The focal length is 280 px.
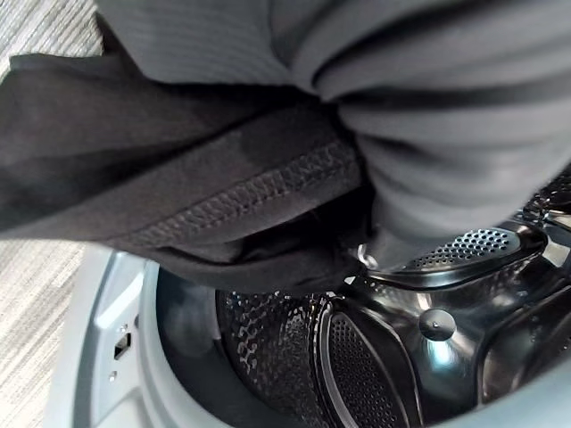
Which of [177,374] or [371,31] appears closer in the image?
[371,31]

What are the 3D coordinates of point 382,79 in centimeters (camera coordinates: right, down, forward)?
(1.7, -2.8, 5.1)

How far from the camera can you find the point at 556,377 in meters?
0.073

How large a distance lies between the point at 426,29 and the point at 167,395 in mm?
151

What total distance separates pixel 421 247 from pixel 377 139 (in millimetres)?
40

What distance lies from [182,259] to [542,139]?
0.089 meters

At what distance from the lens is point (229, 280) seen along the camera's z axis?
91 millimetres

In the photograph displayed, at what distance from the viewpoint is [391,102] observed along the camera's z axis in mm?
54

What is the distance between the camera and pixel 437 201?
0.218 feet

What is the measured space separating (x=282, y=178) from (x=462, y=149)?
37 mm

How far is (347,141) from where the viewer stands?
0.208 ft

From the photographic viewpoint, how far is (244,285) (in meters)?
0.096

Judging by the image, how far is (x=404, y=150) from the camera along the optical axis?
61 mm

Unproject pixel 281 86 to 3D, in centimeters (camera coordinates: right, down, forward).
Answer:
(-0.2, -3.3, 6.3)

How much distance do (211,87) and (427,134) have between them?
0.048m

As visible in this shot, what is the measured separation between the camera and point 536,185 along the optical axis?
6.5 cm

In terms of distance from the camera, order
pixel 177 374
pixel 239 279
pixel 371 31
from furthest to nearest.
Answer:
pixel 177 374 → pixel 239 279 → pixel 371 31

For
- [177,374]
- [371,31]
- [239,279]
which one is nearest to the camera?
[371,31]

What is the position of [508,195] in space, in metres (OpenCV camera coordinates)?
(0.050, -0.008, 0.064)

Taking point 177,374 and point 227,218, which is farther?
point 177,374

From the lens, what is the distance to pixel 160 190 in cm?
6.1

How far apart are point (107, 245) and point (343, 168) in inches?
2.40

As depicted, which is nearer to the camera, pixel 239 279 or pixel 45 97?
pixel 45 97
